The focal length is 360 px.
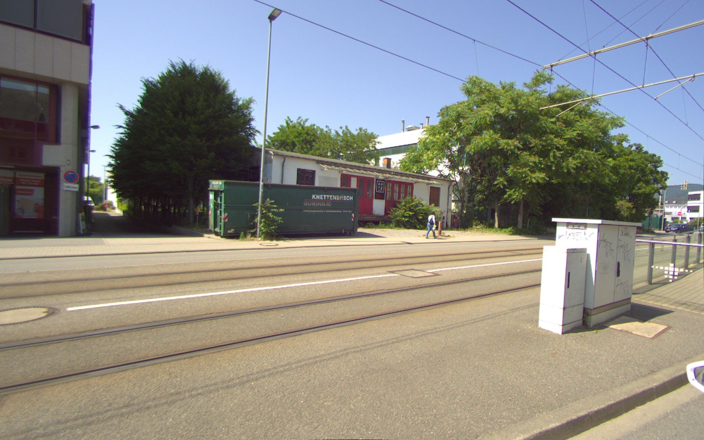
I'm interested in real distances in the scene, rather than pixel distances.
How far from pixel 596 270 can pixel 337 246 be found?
990 centimetres

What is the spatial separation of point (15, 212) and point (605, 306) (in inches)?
1066

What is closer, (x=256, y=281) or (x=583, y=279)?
(x=583, y=279)

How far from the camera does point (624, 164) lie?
122ft

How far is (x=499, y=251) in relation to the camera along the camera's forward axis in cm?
1315

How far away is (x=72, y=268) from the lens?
6785 millimetres

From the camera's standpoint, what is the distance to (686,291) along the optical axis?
725cm

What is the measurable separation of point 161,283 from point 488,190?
1194 inches

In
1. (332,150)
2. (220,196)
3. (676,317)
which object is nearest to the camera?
(676,317)

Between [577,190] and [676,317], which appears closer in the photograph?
[676,317]

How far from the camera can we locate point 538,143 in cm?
2471

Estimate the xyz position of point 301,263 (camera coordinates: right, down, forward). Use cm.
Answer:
(-129, 96, 873)

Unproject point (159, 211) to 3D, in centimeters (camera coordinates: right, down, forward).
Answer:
(-1827, -101, 3379)

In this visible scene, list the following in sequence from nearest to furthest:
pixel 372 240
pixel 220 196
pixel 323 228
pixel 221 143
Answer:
pixel 220 196 → pixel 372 240 → pixel 323 228 → pixel 221 143

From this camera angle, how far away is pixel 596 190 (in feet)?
118

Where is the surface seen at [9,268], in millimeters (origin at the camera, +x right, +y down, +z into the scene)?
(-7118, 911, 7441)

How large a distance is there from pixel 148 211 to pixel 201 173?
2467 centimetres

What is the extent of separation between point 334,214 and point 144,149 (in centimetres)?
1344

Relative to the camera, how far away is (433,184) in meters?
31.2

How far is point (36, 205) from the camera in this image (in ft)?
67.8

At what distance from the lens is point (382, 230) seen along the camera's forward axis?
22129mm

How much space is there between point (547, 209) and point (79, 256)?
3546 centimetres
